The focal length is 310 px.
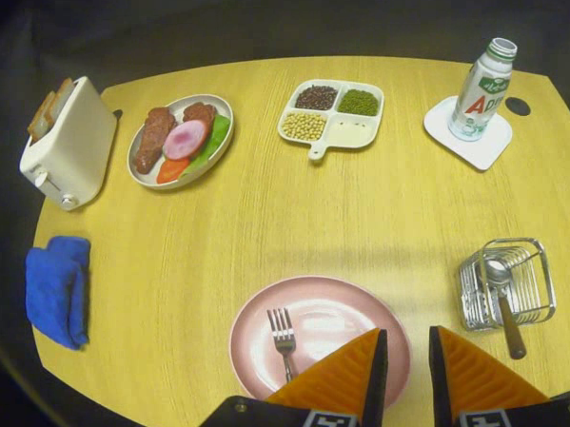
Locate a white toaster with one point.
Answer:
[71, 142]

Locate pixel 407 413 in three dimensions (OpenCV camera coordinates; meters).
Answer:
(0.107, 0.258, 0.262)

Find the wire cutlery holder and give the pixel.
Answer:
(507, 282)

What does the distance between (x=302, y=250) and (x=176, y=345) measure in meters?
0.227

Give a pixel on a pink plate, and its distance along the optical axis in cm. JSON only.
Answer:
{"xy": [328, 311], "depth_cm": 33.5}

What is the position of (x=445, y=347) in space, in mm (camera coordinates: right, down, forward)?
(62, 67, 107)

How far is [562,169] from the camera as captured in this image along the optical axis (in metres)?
0.356

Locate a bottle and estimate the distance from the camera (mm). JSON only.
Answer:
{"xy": [483, 90], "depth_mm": 320}

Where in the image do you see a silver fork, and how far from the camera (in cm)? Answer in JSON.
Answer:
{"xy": [283, 339], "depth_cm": 33.1}

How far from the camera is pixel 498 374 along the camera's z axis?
77 millimetres

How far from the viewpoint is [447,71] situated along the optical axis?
1.741 feet

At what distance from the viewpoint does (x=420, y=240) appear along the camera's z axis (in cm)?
36.1

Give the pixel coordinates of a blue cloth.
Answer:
[56, 289]

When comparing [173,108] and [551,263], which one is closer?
[551,263]

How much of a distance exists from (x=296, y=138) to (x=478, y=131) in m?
0.283

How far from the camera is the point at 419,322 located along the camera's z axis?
12.26 inches

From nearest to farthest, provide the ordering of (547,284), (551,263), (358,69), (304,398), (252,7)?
(304,398) → (547,284) → (551,263) → (252,7) → (358,69)

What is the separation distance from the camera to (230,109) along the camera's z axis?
0.510 m

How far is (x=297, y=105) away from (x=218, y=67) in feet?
1.003

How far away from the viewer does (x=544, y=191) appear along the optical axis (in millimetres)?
348

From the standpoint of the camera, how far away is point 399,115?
47.8cm

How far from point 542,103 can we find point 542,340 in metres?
0.541

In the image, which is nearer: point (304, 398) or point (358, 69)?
point (304, 398)
